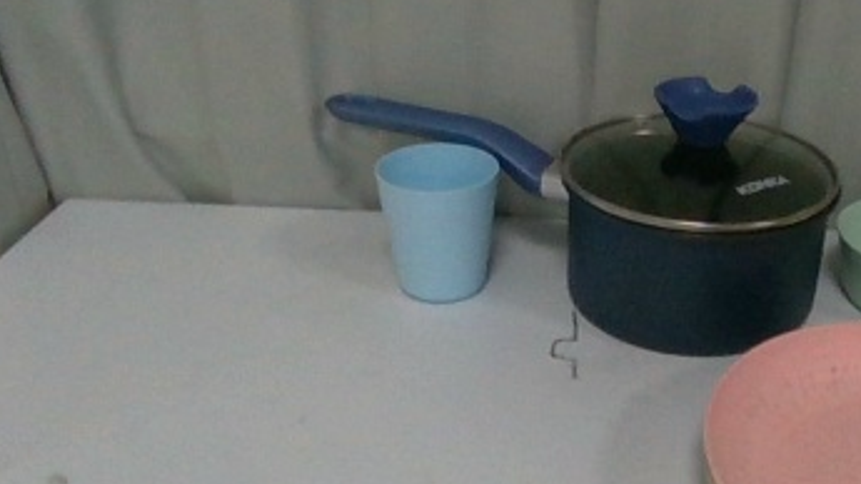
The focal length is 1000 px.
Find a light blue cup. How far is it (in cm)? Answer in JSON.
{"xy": [442, 248], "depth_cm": 60.8}
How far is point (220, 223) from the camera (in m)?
0.73
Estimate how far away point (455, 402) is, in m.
0.55
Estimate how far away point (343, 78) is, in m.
0.67
